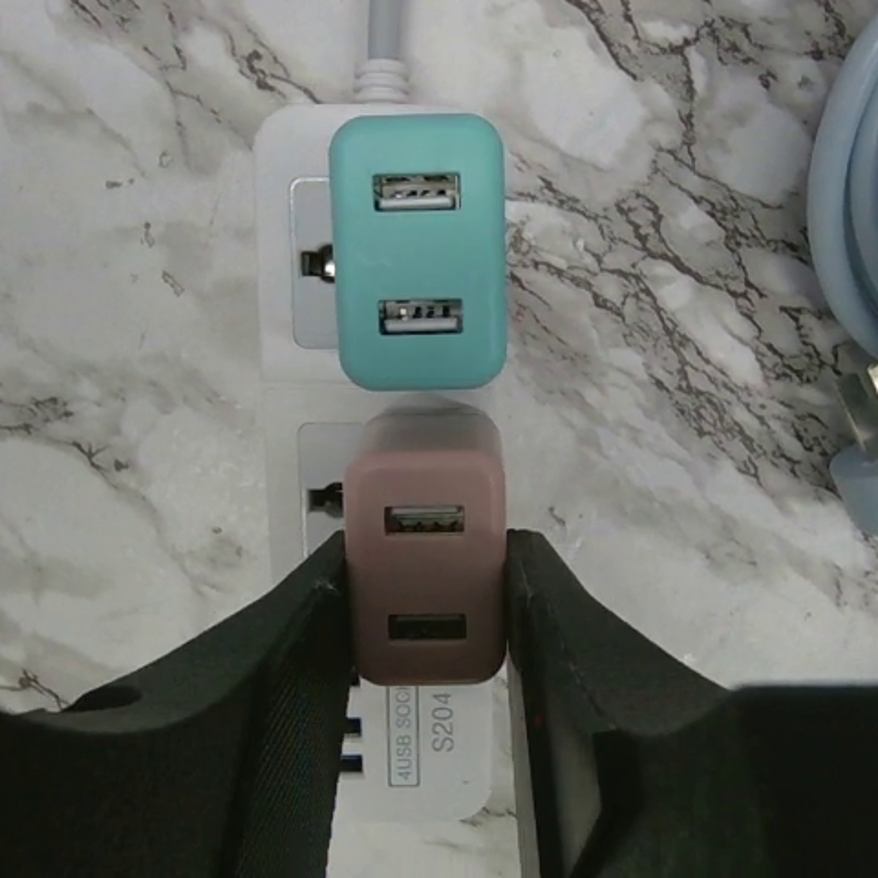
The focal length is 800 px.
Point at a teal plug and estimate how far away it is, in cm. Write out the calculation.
Location: (417, 196)
Edges: (415, 114), (422, 388)
Size in the image = sqrt((422 - 415)^2 + (388 - 114)^2) = 274 px
Physical size: about 4.0 cm
Depth = focal length * physical size / size in the image = 800 * 4.0 / 274 = 11.7 cm
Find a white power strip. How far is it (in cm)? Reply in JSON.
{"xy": [417, 727], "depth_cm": 18.2}
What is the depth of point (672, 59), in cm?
18.2
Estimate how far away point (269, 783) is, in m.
0.084
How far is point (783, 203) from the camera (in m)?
0.188
